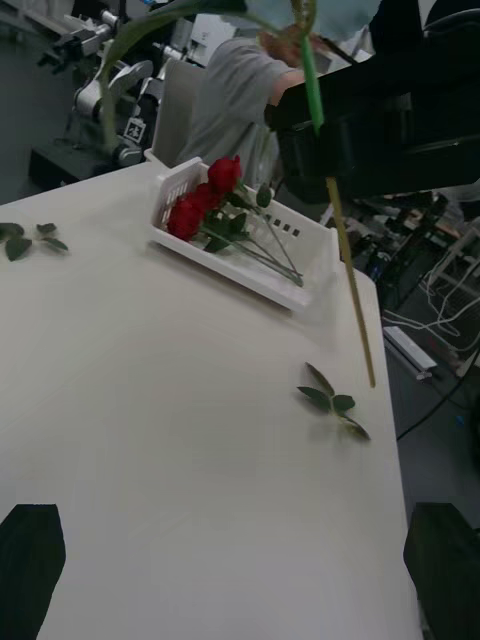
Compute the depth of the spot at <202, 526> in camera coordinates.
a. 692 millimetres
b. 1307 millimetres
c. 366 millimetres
c.
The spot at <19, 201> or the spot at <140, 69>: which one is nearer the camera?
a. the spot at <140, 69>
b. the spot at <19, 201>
b.
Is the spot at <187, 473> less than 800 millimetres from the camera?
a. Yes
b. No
a.
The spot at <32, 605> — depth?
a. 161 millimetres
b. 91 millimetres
b.
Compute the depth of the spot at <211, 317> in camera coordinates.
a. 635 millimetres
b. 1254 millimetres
a.
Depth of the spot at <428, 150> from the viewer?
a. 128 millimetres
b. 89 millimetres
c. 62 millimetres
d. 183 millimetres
d.
